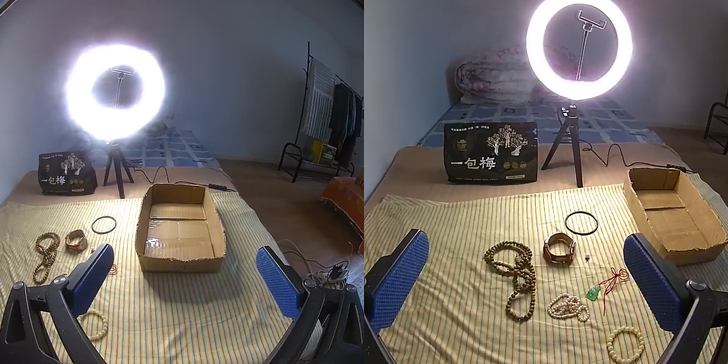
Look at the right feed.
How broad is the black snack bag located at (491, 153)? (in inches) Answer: Something like 6.0in.
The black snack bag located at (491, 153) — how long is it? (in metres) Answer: Estimated 0.238m.
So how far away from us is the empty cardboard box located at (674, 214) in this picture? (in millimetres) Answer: Close to 461mm.
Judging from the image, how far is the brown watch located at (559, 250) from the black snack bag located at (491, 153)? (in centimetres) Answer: Straight line: 29.0cm.
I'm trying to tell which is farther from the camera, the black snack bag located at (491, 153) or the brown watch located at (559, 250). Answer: Probably the black snack bag.
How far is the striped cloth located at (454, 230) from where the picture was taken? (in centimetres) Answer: It's roughly 45.1cm from the lens.
